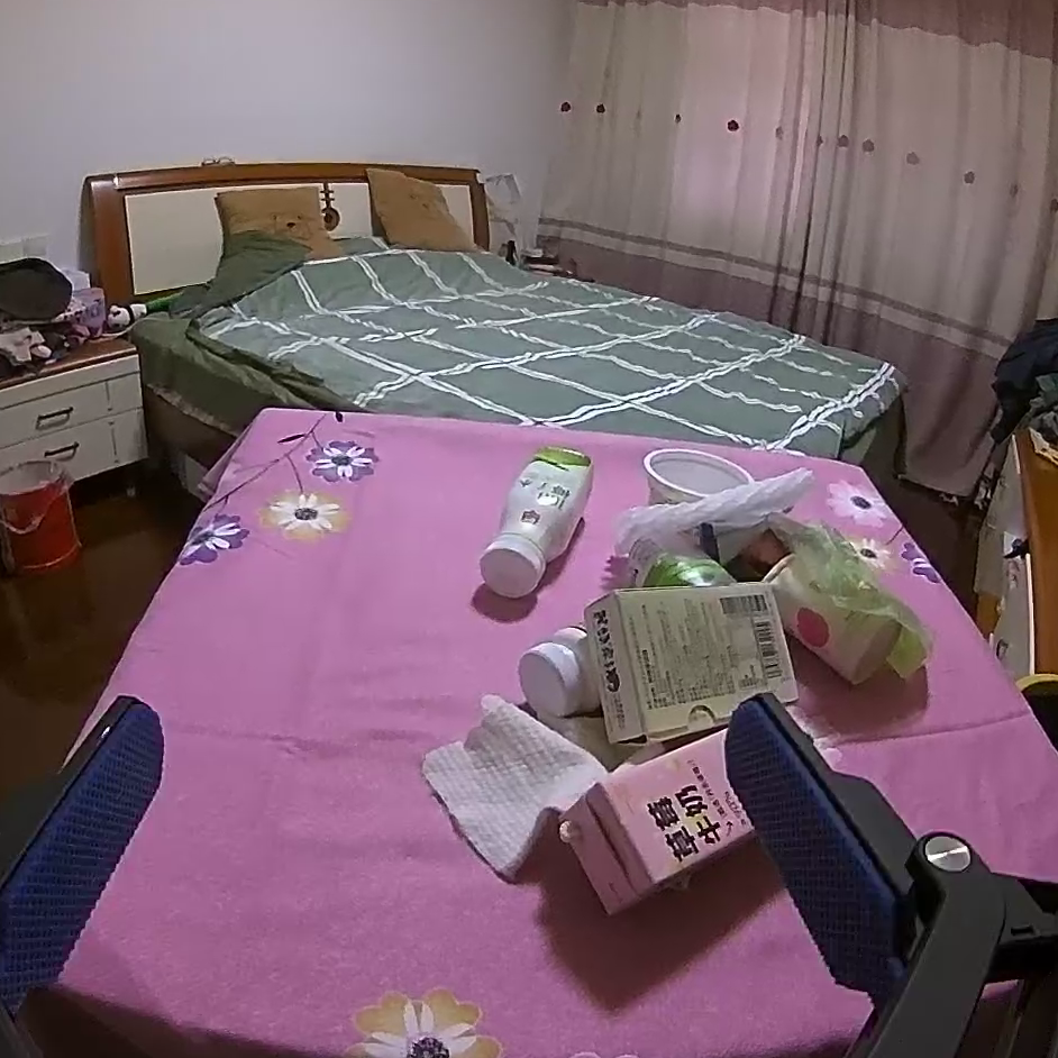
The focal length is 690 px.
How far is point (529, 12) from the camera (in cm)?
291.4
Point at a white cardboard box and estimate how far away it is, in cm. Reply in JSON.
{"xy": [686, 665], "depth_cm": 32.0}
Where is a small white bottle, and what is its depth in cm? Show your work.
Location: (558, 669)
Opposite edges: (548, 638), (565, 717)
Apparent span = sqrt((565 - 548)^2 + (717 - 638)^2) = 81 px
Actual span: about 4.2 cm
Distance from the camera = focal length * actual span / apparent span = 690 * 4.2 / 81 = 35.8 cm
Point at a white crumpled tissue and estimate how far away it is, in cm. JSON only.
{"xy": [505, 777], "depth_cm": 31.2}
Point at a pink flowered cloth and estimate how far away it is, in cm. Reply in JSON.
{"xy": [329, 677], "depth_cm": 37.9}
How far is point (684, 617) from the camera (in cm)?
33.2
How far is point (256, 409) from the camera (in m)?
1.571
